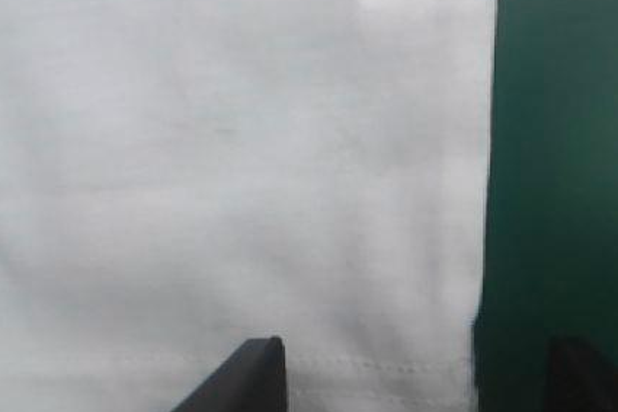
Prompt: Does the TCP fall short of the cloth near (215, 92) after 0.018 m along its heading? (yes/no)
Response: Yes.

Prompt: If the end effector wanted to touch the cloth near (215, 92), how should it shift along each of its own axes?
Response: It's 36 mm to the left, 45 mm up and 30 mm forward.

